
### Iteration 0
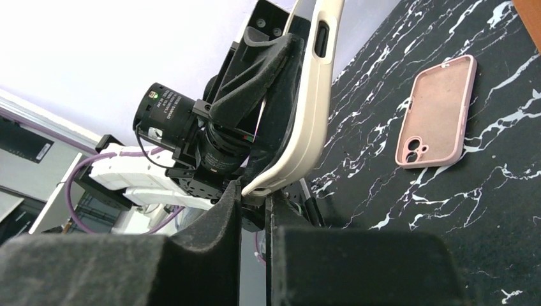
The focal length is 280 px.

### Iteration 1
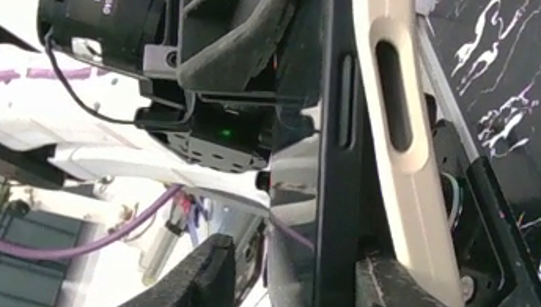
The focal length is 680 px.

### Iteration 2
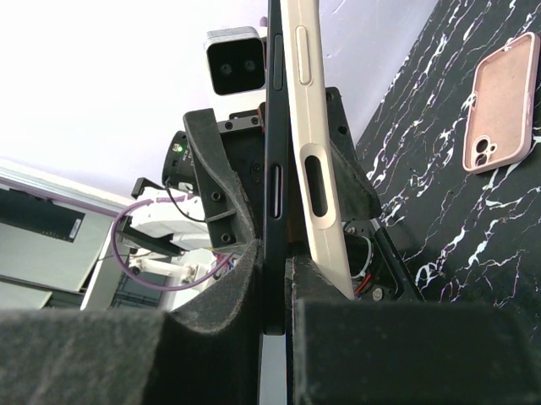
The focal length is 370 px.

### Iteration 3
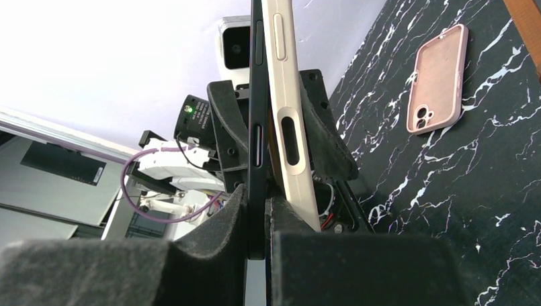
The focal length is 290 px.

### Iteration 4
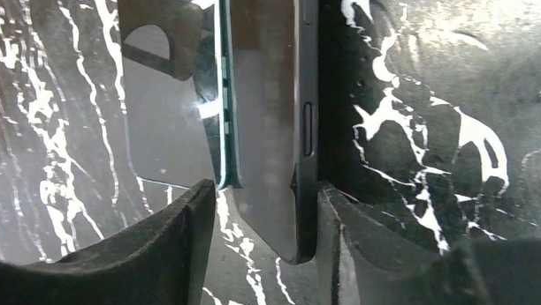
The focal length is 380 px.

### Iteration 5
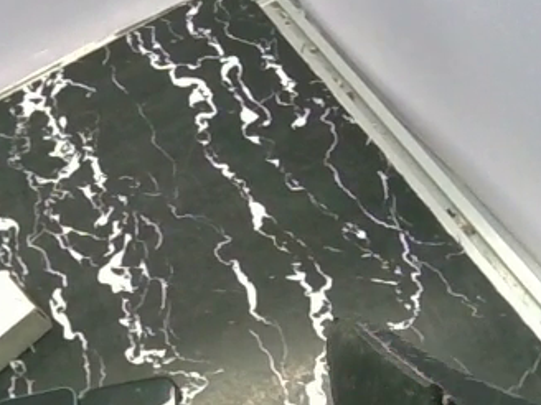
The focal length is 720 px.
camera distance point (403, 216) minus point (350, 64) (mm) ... -109
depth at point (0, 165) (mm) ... 675
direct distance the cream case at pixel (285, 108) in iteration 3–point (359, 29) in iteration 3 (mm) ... 656
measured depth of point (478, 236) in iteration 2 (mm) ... 357
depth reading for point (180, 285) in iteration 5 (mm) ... 550
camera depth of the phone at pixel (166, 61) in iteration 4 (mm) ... 191
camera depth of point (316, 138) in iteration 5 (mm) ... 613
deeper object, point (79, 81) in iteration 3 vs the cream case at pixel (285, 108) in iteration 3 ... point (79, 81) in iteration 3
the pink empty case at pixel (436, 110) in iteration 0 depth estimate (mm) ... 341
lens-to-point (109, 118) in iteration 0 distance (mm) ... 643
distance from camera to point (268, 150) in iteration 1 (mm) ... 365
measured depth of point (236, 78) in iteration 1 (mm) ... 205
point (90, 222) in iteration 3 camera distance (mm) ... 2871
